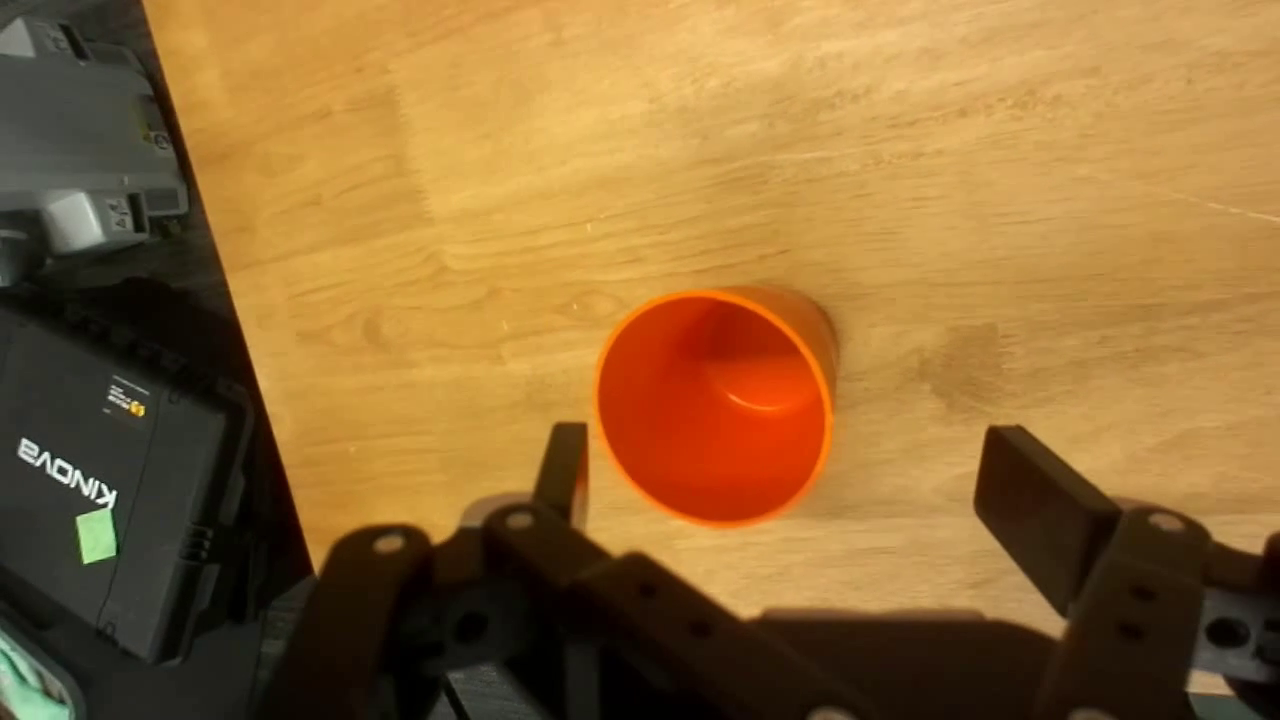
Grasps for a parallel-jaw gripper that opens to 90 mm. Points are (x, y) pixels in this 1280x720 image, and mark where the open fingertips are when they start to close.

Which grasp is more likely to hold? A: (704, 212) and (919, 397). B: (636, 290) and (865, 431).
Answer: B

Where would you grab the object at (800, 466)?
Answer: [[639, 295], [828, 481]]

